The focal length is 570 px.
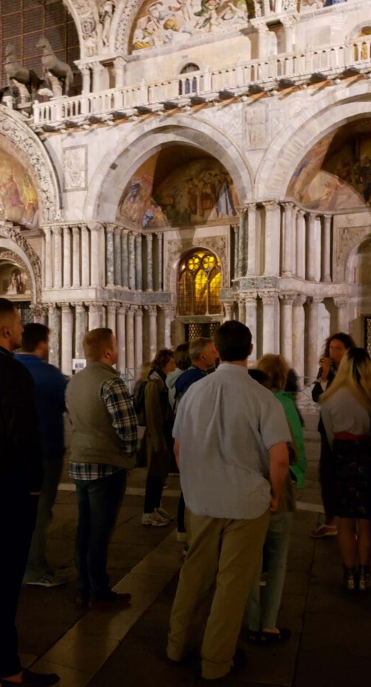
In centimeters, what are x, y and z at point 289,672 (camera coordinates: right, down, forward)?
(57, 179, 313)

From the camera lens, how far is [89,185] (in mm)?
17121

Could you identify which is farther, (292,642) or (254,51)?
(254,51)

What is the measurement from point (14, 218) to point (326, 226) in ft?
36.9

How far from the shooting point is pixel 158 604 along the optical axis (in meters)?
4.03

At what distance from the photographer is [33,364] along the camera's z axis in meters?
4.35

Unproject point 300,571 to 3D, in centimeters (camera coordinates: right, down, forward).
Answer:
(94, 186, 468)

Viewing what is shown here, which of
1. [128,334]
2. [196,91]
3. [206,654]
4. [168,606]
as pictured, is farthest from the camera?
[128,334]

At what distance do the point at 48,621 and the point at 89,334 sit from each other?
192cm

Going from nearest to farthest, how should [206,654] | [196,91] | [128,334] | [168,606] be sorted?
[206,654]
[168,606]
[196,91]
[128,334]

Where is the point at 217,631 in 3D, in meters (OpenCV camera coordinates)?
(0.16, 1.47, 2.91)

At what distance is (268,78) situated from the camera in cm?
1447

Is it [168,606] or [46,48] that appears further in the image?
[46,48]

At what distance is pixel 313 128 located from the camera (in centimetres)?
1455

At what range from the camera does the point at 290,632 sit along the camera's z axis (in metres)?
3.52

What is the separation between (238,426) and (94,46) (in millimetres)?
18849

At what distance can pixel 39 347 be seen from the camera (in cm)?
448

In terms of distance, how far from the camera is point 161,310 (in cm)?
1902

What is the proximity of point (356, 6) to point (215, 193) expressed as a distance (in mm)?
6418

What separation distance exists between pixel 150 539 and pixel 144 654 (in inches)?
85.7

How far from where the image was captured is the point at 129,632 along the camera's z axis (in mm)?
3593

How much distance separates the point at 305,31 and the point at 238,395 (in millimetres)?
16122
